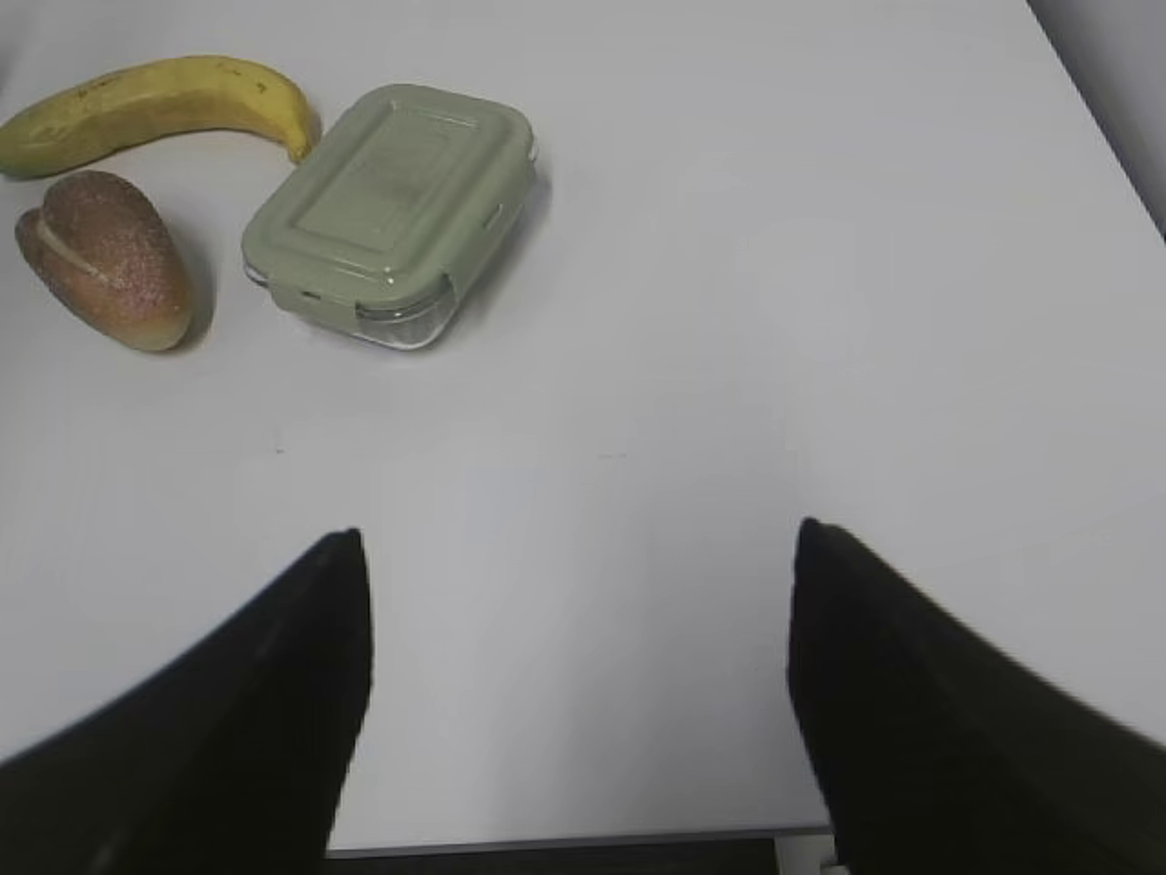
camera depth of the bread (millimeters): 406
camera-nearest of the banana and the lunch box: lunch box
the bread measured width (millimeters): 59
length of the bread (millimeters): 95
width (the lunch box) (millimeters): 102
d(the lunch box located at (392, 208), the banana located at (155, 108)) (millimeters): 211
